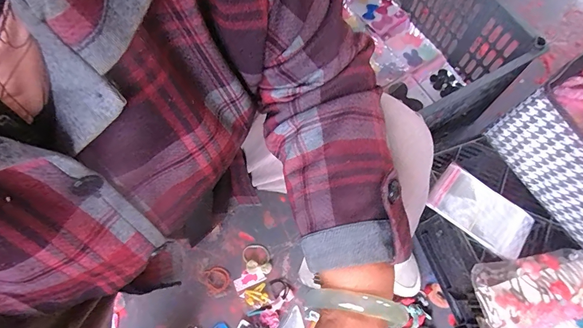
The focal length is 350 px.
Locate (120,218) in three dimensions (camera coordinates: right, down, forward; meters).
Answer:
(-0.120, 0.038, 0.249)

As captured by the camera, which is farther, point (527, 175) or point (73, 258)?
point (527, 175)

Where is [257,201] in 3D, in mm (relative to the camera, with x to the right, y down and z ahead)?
(-45, 50, 469)

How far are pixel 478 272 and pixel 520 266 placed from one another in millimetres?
71

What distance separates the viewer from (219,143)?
28.5cm

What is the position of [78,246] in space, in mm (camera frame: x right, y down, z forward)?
(-136, 53, 226)

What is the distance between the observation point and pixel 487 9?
2.398 feet

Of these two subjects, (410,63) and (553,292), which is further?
(410,63)

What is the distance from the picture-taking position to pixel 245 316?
729 mm

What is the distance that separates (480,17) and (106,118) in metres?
0.809

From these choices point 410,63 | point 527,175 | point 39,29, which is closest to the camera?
point 39,29

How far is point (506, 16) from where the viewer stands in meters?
0.698

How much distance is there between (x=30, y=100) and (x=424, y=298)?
0.754m

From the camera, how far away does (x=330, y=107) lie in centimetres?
28.6

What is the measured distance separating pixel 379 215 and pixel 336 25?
0.485ft

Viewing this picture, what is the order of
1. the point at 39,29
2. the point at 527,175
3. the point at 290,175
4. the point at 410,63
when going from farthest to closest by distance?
the point at 410,63, the point at 527,175, the point at 290,175, the point at 39,29

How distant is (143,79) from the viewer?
0.649 feet

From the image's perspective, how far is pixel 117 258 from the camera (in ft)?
0.828

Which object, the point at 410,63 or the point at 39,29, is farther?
the point at 410,63

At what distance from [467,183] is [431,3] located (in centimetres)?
47.5

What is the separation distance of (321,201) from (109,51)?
174 mm

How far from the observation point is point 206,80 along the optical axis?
0.844ft

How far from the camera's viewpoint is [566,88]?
2.082ft
